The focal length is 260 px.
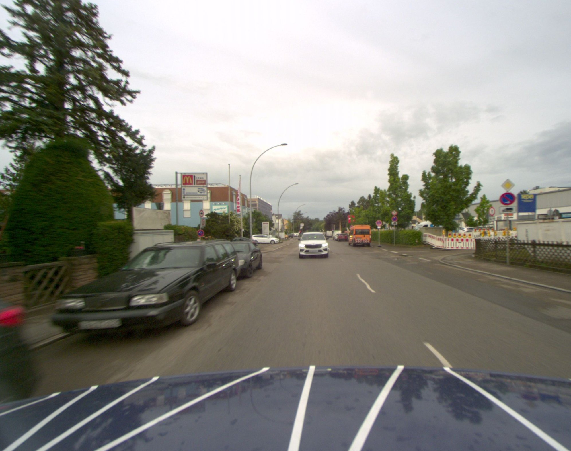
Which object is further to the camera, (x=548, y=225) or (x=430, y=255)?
(x=430, y=255)

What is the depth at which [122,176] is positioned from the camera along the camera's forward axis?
489 inches

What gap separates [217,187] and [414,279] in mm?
47766

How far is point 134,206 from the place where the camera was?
39.4ft

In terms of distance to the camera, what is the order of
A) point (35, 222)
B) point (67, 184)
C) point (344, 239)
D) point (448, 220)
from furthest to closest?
point (344, 239)
point (448, 220)
point (67, 184)
point (35, 222)

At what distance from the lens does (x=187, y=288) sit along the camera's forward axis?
4.80 meters

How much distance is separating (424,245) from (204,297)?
77.0 feet

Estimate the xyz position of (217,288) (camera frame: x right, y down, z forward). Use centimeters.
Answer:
(-150, 144, 611)

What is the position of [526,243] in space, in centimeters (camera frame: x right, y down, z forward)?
(1089, 80, 1062)

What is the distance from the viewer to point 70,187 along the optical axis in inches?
299

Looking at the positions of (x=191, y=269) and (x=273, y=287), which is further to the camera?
(x=273, y=287)

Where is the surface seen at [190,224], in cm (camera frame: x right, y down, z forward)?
(-1765, -11, 5219)

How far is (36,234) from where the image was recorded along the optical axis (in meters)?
7.12

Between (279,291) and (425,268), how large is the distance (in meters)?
7.46

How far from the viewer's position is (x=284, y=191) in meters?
44.7

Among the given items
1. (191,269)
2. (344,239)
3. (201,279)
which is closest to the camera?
(201,279)

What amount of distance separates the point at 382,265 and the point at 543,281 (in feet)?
19.7

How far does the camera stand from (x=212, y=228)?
77.4 ft

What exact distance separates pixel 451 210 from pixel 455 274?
14.6 meters

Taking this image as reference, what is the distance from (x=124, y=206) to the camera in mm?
11939

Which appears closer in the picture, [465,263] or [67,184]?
[67,184]

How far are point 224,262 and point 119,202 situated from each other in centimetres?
770

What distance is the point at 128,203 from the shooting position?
11975 millimetres
